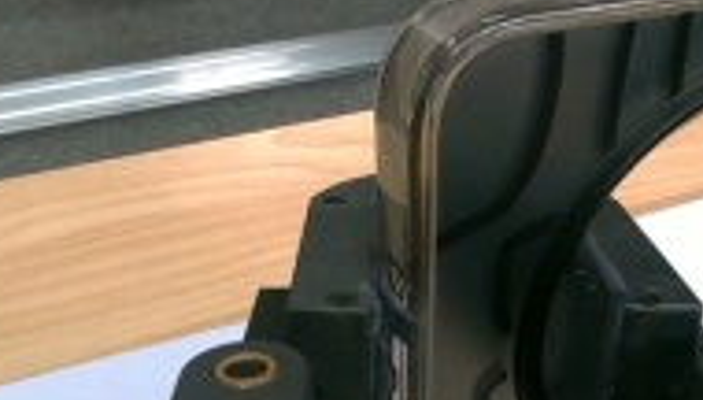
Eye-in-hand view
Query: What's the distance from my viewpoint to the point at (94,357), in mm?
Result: 301 millimeters
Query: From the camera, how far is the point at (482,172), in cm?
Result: 8.0 centimeters
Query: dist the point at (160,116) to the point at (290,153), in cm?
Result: 91.4 centimeters
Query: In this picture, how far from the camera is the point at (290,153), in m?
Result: 0.372 meters
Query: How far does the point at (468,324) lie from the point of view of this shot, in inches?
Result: 3.4 inches
